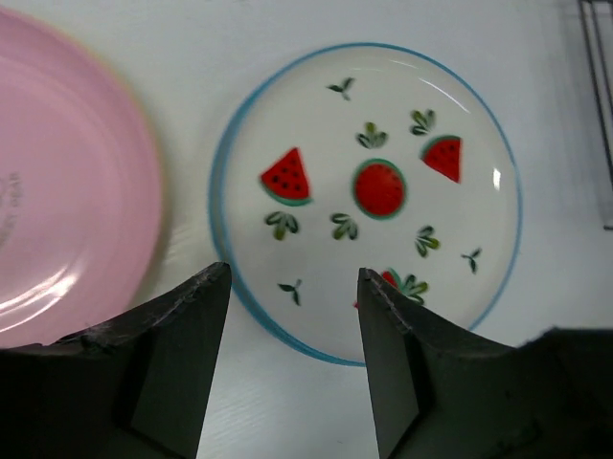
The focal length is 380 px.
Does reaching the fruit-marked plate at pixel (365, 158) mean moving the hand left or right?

Right.

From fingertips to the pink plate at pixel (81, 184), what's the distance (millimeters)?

148 millimeters.

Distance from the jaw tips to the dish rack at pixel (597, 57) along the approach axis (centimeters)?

25.0 centimeters.

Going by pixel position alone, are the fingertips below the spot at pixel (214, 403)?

No.

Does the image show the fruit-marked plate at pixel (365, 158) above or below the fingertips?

Above.

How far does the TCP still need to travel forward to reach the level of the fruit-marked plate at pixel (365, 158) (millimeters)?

112 millimeters.

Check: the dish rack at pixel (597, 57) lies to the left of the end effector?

No.

